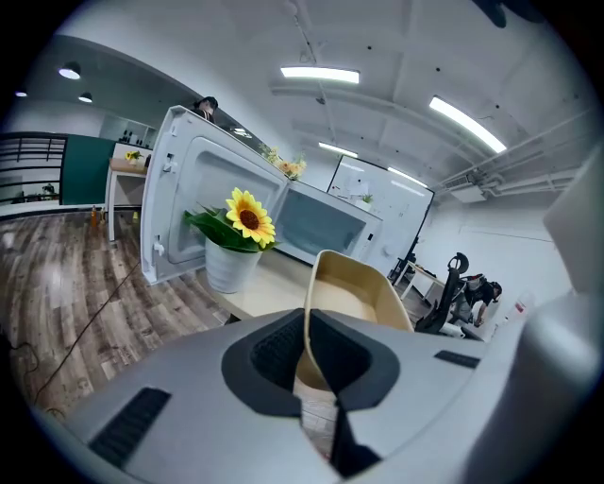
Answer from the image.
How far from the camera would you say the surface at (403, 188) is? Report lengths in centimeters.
About 138.9 cm.
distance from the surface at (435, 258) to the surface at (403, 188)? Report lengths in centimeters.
About 363.7 cm.
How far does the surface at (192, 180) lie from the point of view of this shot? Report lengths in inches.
About 6.3 in.
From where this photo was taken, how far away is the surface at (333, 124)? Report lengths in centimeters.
About 323.6 cm.
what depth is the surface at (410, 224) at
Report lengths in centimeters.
About 139.5 cm.
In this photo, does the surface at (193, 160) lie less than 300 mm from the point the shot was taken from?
Yes.
